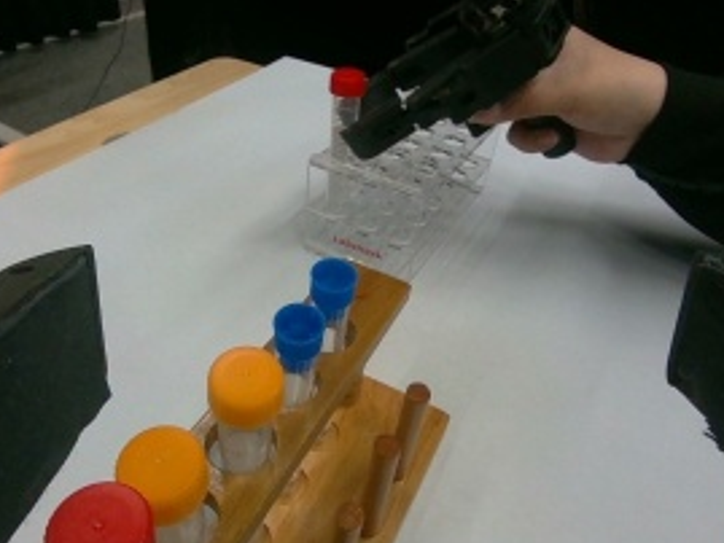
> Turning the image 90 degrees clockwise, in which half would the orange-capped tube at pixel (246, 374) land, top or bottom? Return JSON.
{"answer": "top"}
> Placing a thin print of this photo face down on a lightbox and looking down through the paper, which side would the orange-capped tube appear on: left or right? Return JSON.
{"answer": "right"}
